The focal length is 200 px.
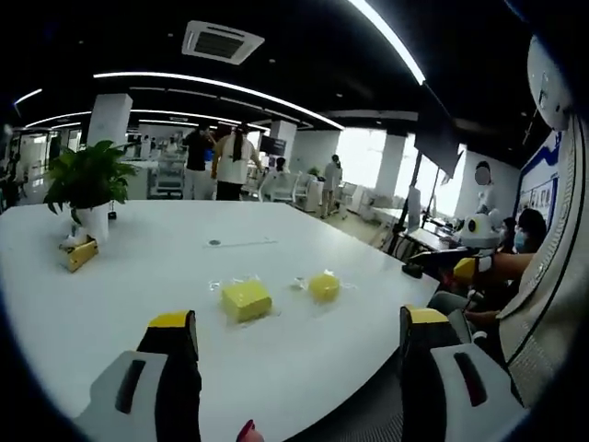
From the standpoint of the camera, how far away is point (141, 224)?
0.602 meters

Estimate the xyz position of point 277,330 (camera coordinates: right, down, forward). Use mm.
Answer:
(-41, 218, 344)

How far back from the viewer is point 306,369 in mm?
262

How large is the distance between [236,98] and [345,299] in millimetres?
6002

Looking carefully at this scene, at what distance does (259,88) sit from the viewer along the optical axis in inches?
150.78

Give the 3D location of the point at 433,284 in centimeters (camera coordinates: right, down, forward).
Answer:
(55.5, 26.0, 63.2)

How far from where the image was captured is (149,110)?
4.249 m

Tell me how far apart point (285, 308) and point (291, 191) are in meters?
3.304

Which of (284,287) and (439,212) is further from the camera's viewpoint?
(439,212)

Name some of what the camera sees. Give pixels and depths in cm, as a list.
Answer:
- white tabletop (138, 276): 35.0 cm

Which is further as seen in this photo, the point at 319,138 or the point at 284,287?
the point at 319,138

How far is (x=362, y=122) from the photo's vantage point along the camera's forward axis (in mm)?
5160

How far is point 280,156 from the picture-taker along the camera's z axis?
3986 mm

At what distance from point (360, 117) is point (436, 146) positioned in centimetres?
464.9

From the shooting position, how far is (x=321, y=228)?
1062 mm

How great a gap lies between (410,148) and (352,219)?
2559mm

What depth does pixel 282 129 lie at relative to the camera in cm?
569.9

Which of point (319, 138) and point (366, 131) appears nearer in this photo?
point (366, 131)
